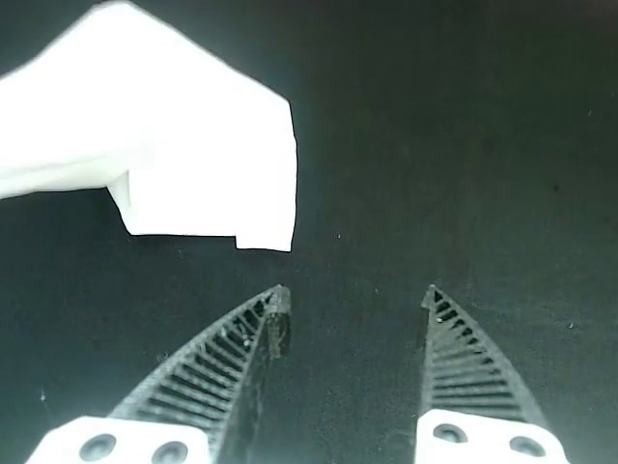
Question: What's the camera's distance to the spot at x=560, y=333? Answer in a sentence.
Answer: The estimated depth of the spot at x=560, y=333 from the camera is 278 mm.

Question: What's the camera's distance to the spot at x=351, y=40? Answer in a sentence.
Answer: The estimated depth of the spot at x=351, y=40 from the camera is 313 mm.

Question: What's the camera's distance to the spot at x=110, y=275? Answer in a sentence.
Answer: The estimated depth of the spot at x=110, y=275 from the camera is 261 mm.

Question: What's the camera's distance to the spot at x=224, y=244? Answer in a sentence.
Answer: The estimated depth of the spot at x=224, y=244 from the camera is 271 mm.

